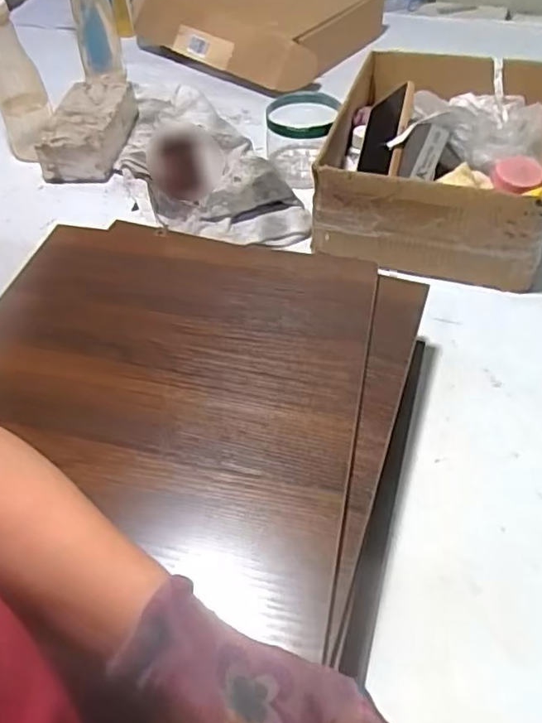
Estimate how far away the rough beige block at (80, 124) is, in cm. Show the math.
Endpoints: (110, 78), (60, 183)
Physical size: about 18.9 cm
Size in pixels = sqrt((110 - 60)^2 + (183 - 78)^2) = 116 px
Focal length: about 600 px
Depth = focal length * physical size / size in pixels = 600 * 18.9 / 116 = 97.8 cm
